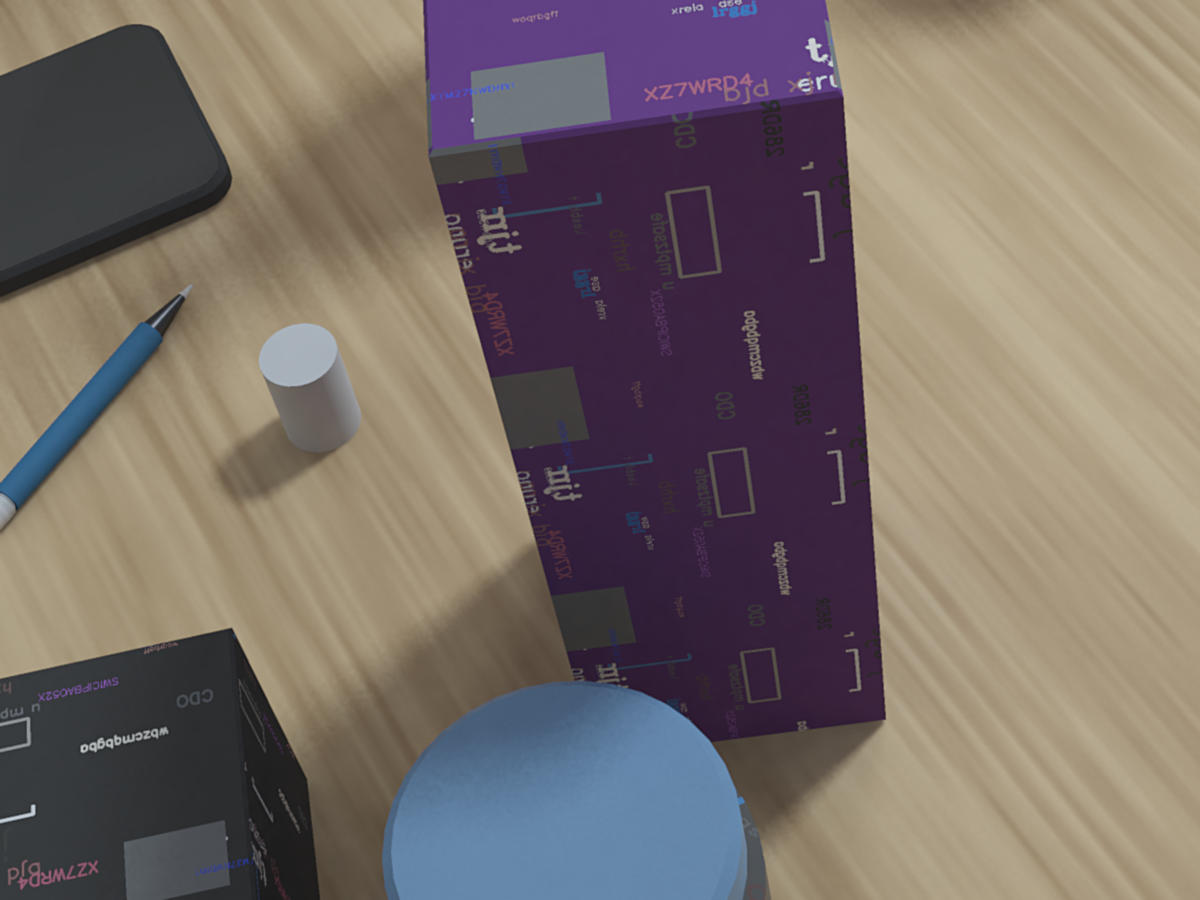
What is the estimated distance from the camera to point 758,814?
0.501 m

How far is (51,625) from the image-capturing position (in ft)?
1.822

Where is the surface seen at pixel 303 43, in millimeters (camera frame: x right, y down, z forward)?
(-85, -116, 663)

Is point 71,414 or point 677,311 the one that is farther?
point 71,414

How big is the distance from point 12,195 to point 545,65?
305mm

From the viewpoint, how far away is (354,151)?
63.5 centimetres

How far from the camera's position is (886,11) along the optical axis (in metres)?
0.640

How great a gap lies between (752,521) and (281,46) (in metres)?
0.281

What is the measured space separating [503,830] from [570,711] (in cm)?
2.5

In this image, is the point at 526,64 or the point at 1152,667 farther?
the point at 1152,667

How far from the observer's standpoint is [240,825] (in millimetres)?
440

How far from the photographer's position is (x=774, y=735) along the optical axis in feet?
1.680

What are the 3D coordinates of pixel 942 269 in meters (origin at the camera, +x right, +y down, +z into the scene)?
(0.086, -0.045, 0.583)

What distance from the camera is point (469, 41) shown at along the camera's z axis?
1.221ft

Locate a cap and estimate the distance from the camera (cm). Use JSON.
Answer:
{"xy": [310, 387], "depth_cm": 55.5}

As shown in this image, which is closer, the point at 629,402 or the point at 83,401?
the point at 629,402

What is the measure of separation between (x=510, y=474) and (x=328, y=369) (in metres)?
0.051

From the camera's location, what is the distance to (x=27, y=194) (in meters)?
0.631
